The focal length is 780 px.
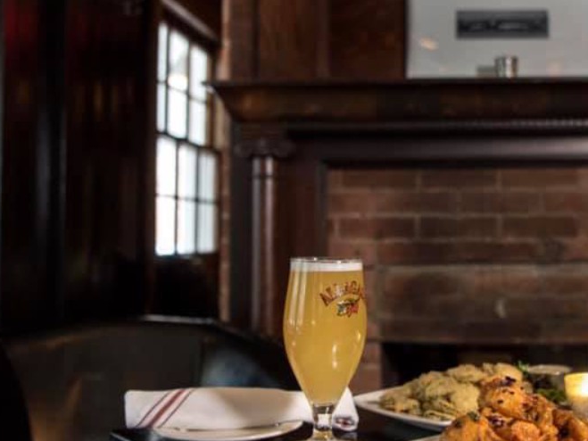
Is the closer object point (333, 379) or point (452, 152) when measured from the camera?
point (333, 379)

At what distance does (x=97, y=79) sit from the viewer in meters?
3.26

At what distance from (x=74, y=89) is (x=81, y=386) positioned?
1.83 metres

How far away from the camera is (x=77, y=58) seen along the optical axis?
3.03m

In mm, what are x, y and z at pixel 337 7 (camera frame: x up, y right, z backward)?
(674, 140, -2477)

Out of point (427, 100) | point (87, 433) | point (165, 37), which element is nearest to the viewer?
point (87, 433)

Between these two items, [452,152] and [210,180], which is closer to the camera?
[452,152]

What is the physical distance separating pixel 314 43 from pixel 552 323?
114 centimetres

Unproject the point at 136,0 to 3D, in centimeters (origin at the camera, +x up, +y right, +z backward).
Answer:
(102, -72, -371)

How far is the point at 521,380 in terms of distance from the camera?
2.81ft

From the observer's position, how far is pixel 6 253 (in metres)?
2.53

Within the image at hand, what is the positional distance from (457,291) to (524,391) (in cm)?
171

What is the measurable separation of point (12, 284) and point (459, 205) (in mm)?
1448

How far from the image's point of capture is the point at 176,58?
14.0 ft

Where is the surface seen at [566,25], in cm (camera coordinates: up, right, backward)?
(60, 84, -235)

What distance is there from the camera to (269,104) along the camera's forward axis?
2.26 meters

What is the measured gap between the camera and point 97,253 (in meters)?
3.25

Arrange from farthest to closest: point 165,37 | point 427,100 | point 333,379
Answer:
point 165,37, point 427,100, point 333,379

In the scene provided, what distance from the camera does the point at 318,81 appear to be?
221 cm

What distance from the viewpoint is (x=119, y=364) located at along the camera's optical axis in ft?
4.77

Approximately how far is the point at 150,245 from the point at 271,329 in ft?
5.32

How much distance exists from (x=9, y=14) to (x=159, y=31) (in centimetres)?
145
